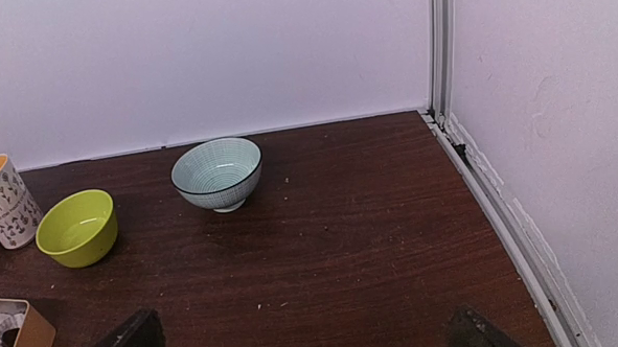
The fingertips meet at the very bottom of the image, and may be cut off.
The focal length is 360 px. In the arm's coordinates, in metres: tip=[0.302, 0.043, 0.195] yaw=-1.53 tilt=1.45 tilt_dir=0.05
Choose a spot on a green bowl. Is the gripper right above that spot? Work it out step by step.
Green bowl: pixel (76, 233)
Spot straight below the gripper: below the picture
Offset right in the picture ≈ -0.324 m
Offset up in the picture ≈ 0.229 m
Picture right, in the arm's axes = (cos(yaw), sin(yaw)) = (cos(-1.53), sin(-1.53)) = (0.041, -0.999)
Picture up, in the arm's axes = (-sin(yaw), cos(yaw)) = (0.999, 0.041)
Move = offset right × picture right + offset up × picture up = -0.324 × (0.041, -0.999) + 0.229 × (0.999, 0.041) = (0.215, 0.333) m
Goal = tip + move = (0.302, 0.043) + (0.215, 0.333) = (0.517, 0.376) m
Distance to move = √(0.215² + 0.333²) = 0.396 m
Lined up (within 0.02 m)? 0.396 ≥ 0.02, so no
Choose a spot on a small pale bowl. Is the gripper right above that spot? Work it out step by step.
Small pale bowl: pixel (219, 172)
Spot straight below the gripper: below the picture
Offset right in the picture ≈ -0.127 m
Offset up in the picture ≈ 0.315 m
Picture right, in the arm's axes = (cos(yaw), sin(yaw)) = (cos(-1.53), sin(-1.53)) = (0.041, -0.999)
Picture up, in the arm's axes = (-sin(yaw), cos(yaw)) = (0.999, 0.041)
Move = offset right × picture right + offset up × picture up = -0.127 × (0.041, -0.999) + 0.315 × (0.999, 0.041) = (0.309, 0.140) m
Goal = tip + move = (0.302, 0.043) + (0.309, 0.140) = (0.611, 0.183) m
Distance to move = √(0.309² + 0.140²) = 0.339 m
Lined up (within 0.02 m)? 0.339 ≥ 0.02, so no
